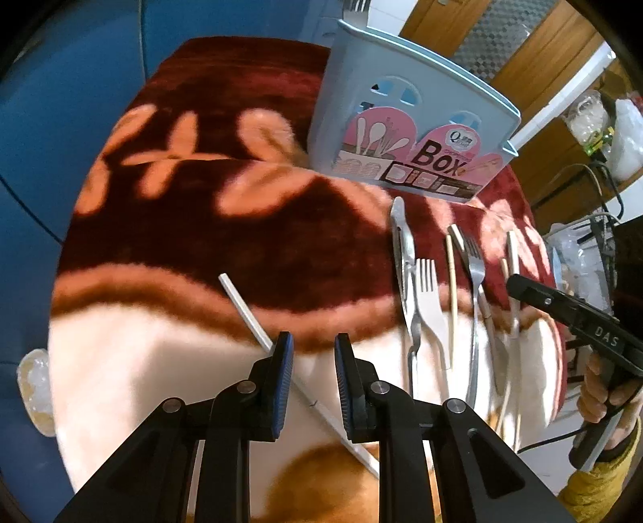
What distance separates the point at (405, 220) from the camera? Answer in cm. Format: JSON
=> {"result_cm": 18.4}
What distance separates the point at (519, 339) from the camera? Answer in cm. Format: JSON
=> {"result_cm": 18.6}
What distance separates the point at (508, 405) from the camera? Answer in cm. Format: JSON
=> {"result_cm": 16.0}
